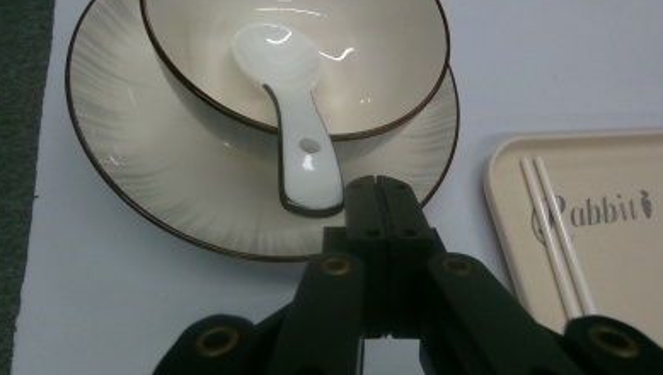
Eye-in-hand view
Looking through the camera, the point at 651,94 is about 28.3 centimetres away.
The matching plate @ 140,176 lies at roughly 15.3 centimetres from the camera.
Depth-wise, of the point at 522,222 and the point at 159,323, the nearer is the point at 159,323.
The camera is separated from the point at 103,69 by 16.4 centimetres.
